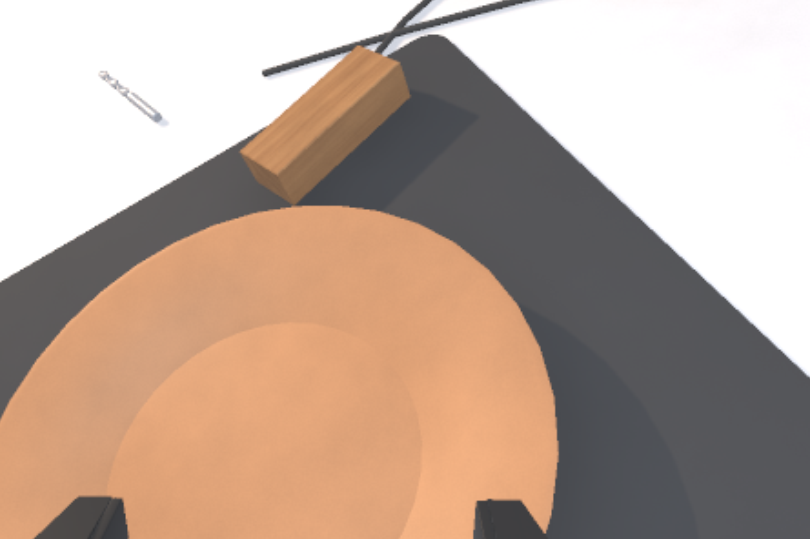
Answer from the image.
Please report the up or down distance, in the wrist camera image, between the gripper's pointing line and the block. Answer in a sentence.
That's 0.7 inches up, gripper frame.
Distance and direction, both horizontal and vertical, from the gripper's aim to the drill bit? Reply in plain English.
Needs 4.8 inches left and 0.8 inches up to point at the drill bit.
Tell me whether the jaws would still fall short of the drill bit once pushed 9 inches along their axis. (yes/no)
Yes
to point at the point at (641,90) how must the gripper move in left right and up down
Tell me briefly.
Approximately 4.8 inches right and 1.3 inches up.
